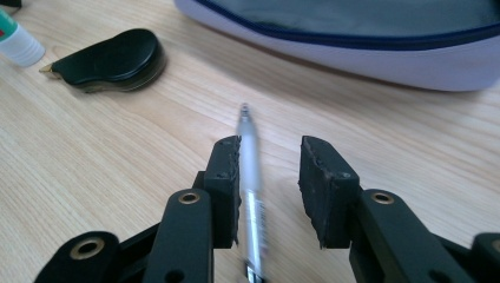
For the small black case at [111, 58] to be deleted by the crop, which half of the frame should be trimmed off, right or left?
Left
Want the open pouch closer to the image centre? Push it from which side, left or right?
Right
